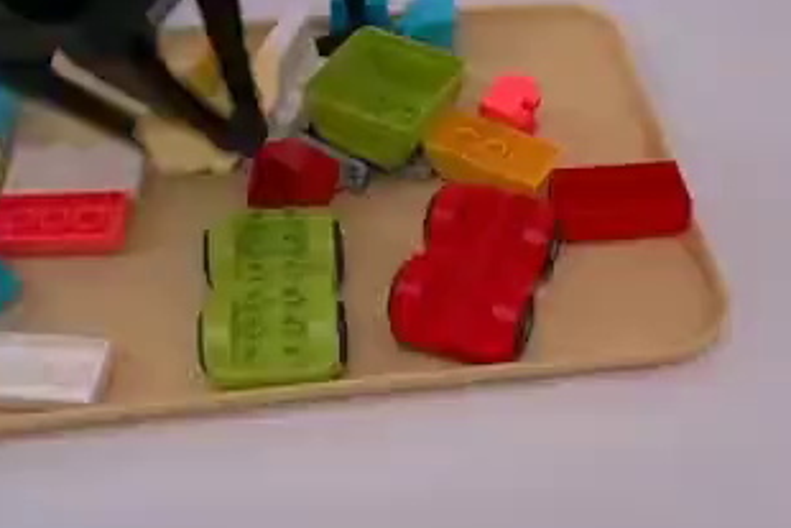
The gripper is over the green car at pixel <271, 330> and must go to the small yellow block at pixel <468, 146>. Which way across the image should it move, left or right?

right

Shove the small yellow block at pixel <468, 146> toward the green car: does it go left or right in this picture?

left

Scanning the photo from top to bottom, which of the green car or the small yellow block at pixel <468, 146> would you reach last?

the green car

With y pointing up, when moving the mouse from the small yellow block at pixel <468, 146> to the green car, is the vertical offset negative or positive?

negative

